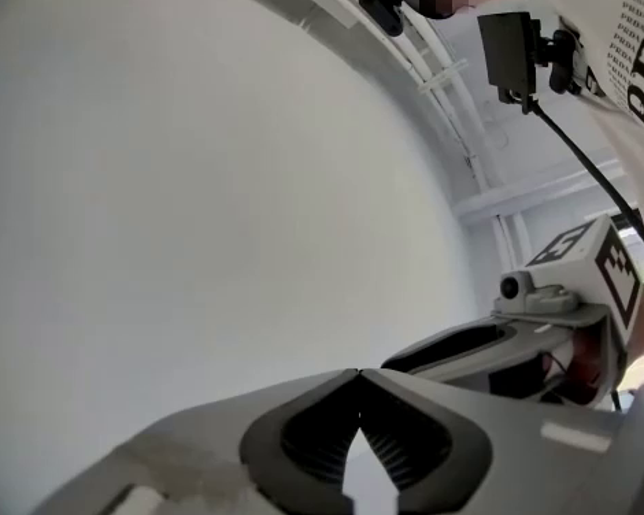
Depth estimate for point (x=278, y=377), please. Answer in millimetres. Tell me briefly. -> The camera is 415mm from point (x=278, y=377).
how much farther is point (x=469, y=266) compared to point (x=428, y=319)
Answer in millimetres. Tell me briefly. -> By about 735mm.
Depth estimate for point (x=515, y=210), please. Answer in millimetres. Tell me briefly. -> I'd say 1340mm.
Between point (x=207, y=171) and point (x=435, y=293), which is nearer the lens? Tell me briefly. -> That's point (x=207, y=171).
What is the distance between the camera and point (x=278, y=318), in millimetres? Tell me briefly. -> Point (x=278, y=318) sits about 456mm away.
